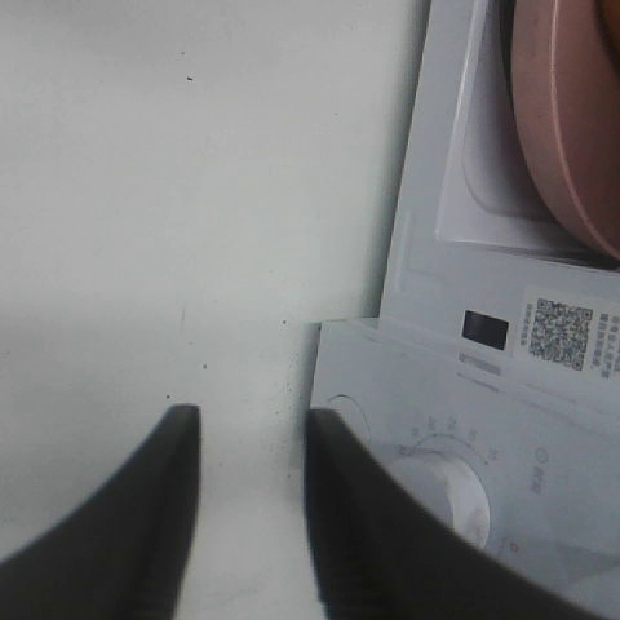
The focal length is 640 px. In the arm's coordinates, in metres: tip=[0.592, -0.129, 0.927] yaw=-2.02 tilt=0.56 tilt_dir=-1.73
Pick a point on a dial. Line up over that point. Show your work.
Dial: pixel (446, 485)
Spot straight below the gripper: (43, 292)
Offset right in the picture ≈ 0.100 m
Offset up in the picture ≈ -0.053 m
Picture right, in the arm's axes = (cos(yaw), sin(yaw)) = (cos(-2.02), sin(-2.02)) = (-0.434, -0.901)
Picture up, in the arm's axes = (-sin(yaw), cos(yaw)) = (0.901, -0.434)
Move = offset right × picture right + offset up × picture up = 0.100 × (-0.434, -0.901) + (-0.053) × (0.901, -0.434) = (-0.091, -0.067) m
Goal = tip + move = (0.592, -0.129) + (-0.091, -0.067) = (0.501, -0.196) m
Distance to move = √((-0.091)² + (-0.067)²) = 0.113 m
Already lined up (within 0.02 m)? 0.113 ≥ 0.02, so no
